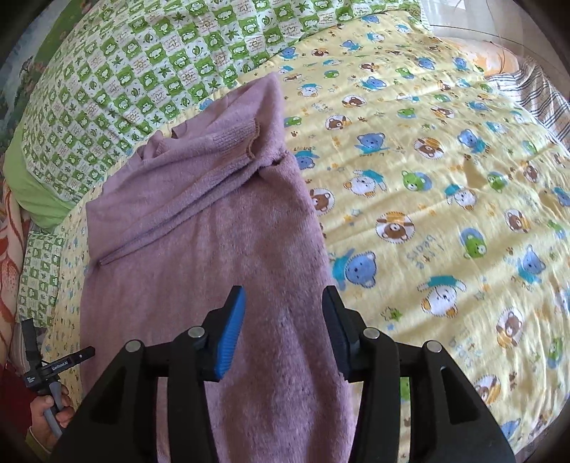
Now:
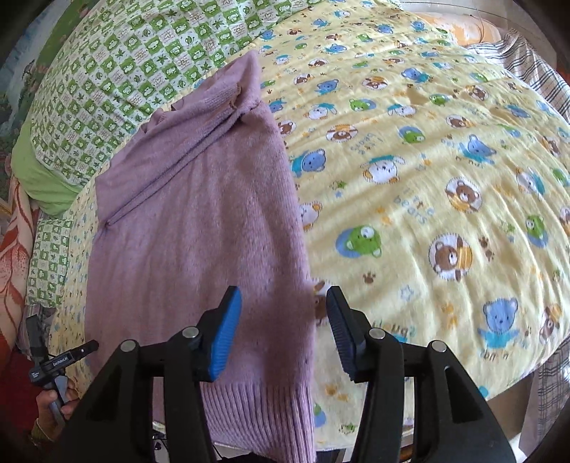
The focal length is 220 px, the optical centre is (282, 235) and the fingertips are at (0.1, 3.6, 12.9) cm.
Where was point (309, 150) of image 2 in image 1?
[355, 250]
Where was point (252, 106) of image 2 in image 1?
[275, 158]
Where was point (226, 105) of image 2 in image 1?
[241, 152]
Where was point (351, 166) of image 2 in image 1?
[407, 286]
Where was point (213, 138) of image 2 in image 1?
[223, 192]
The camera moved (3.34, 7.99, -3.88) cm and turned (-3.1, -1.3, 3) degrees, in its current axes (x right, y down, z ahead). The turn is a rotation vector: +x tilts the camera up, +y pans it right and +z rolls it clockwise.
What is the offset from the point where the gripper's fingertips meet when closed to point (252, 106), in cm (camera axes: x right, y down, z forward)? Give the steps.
Same point in image 1: (275, 158)
Lens distortion: too large to triangulate
Depth ≈ 25.7 cm
Right of the camera ≈ -4.1 cm
Down from the camera ≈ -17.3 cm
Offset = (right, down, depth) − fingertips = (-4.1, -17.3, 25.7) − (0.1, 3.6, 12.9) = (-4.2, -20.9, 12.8) cm
If I closed now, would that point be between the fingertips? no
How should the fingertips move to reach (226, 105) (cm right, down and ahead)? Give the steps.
Same point in image 1: (241, 152)
Lens distortion: too large to triangulate
Depth ≈ 26.4 cm
Right of the camera ≈ -7.9 cm
Down from the camera ≈ -18.3 cm
Offset = (right, down, depth) − fingertips = (-7.9, -18.3, 26.4) − (0.1, 3.6, 12.9) = (-8.0, -21.9, 13.5) cm
If I closed now, would that point be between the fingertips? no
